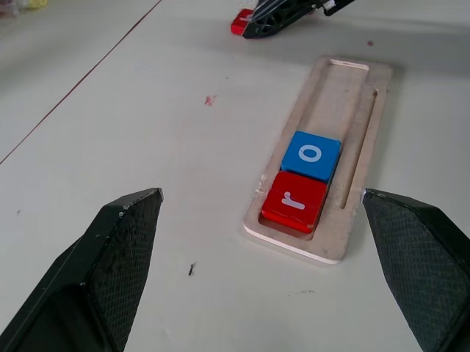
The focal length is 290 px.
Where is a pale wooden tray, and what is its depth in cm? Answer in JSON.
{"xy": [340, 104], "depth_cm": 21.1}
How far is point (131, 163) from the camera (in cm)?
20.2
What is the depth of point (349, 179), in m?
0.176
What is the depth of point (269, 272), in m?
0.157
